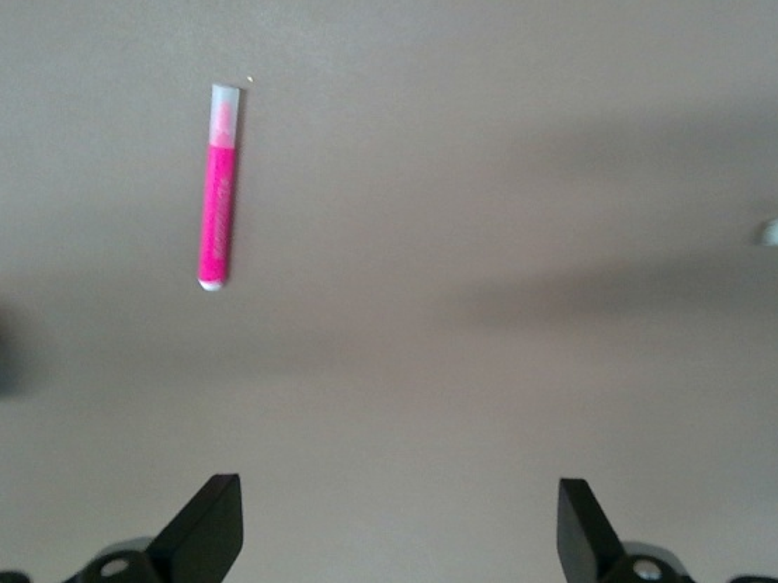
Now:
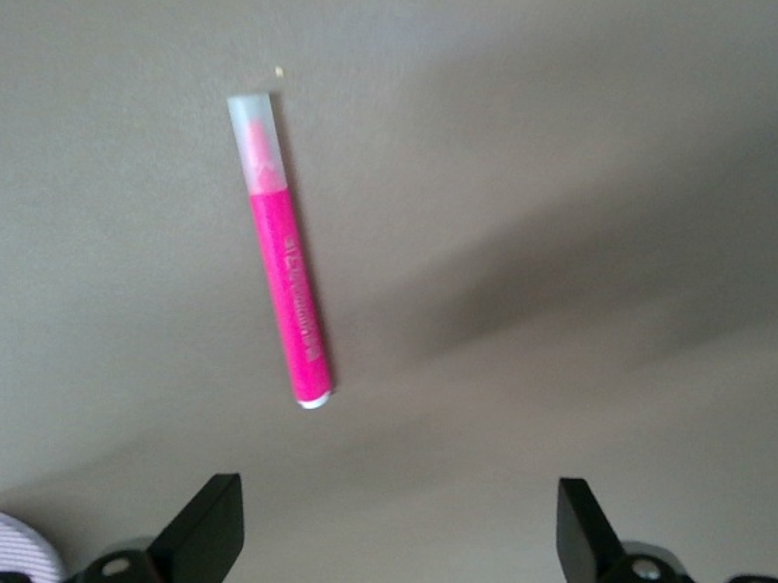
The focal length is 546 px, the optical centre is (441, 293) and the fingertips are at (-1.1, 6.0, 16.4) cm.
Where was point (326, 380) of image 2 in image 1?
[223, 275]
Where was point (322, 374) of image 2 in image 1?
[221, 270]
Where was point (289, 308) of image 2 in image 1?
[212, 221]
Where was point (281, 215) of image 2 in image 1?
[224, 163]
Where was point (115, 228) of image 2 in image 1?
[113, 134]
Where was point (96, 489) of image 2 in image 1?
[36, 302]
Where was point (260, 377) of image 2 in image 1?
[179, 259]
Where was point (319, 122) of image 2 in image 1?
[266, 115]
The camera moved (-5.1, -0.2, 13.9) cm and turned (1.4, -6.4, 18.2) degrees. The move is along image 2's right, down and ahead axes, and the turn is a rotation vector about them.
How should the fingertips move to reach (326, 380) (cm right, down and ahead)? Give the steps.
Match in image 1: (223, 275)
Lens distortion: small
With the camera's turn undone = (223, 275) rotated by (-1.4, 6.4, -18.2) degrees = (297, 346)
Parallax in y = 346 - 380 = -34 px
Pixels from centre = 346 - 293 = 53 px
Depth = (focal length × move down - pixels from centre × move ahead) / parallax = (546 × (-0.2) - 53 × 13.9) / (-34) = (-109.2 - 736.7) / (-34) = -845.9 / (-34) = 24.9 cm
Right of the camera = (x - centre x) × depth / focal length = (326 - 441) × 24.9 / 546 = -5.2 cm
Down from the camera = (y - centre y) × depth / focal length = (380 - 293) × 24.9 / 546 = 4.0 cm
Offset = (right, down, depth) - fingertips = (-5.2, 4.0, 24.9) - (-1.1, 6.0, 16.4) = (-4.1, -2.0, 8.5) cm
Between the fingers? no
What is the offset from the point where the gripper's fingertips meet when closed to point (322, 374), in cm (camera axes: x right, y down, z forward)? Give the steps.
Match in image 1: (221, 270)
Lens distortion: small
With the camera's turn undone = (221, 270) rotated by (-1.4, 6.4, -18.2) degrees = (294, 342)
Parallax in y = 342 - 374 = -32 px
Pixels from centre = 342 - 293 = 49 px
Depth = (focal length × move down - pixels from centre × move ahead) / parallax = (546 × (-0.2) - 49 × 13.9) / (-32) = (-109.2 - 681.1) / (-32) = -790.3 / (-32) = 24.7 cm
Right of the camera = (x - centre x) × depth / focal length = (322 - 441) × 24.7 / 546 = -5.4 cm
Down from the camera = (y - centre y) × depth / focal length = (374 - 293) × 24.7 / 546 = 3.7 cm
Offset = (right, down, depth) - fingertips = (-5.4, 3.7, 24.7) - (-1.1, 6.0, 16.4) = (-4.3, -2.3, 8.3) cm
Between the fingers? no
